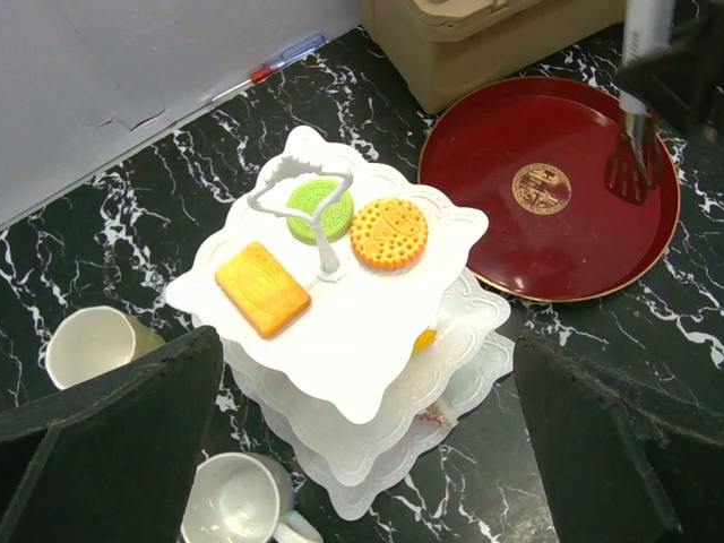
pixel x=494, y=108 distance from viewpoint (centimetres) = 63
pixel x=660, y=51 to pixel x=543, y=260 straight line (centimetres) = 28
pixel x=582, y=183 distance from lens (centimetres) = 59
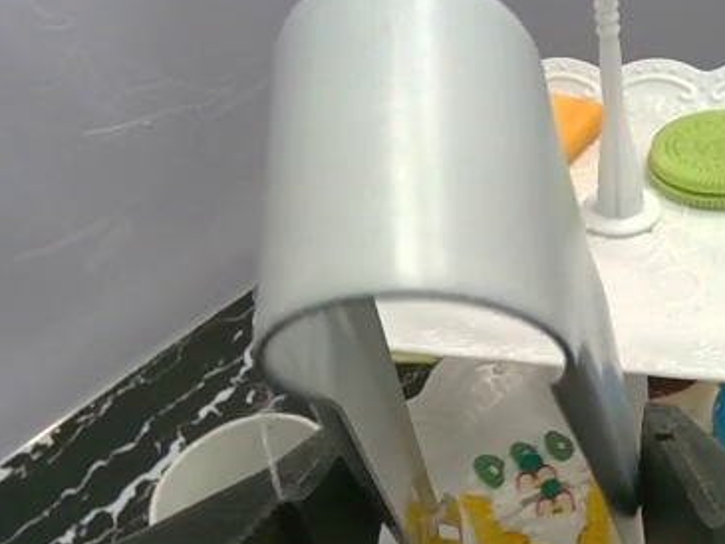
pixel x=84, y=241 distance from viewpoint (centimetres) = 66
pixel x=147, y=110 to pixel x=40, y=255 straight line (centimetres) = 12
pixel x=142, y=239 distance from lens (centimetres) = 69
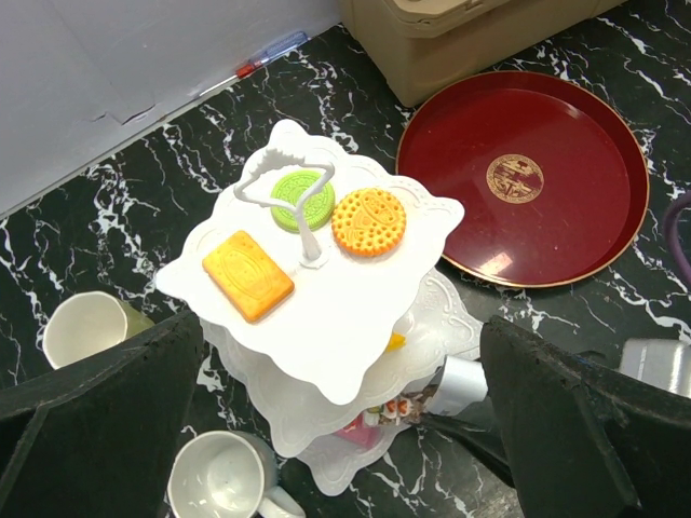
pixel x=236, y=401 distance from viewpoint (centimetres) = 52
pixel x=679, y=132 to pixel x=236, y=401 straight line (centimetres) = 65
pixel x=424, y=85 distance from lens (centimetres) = 60
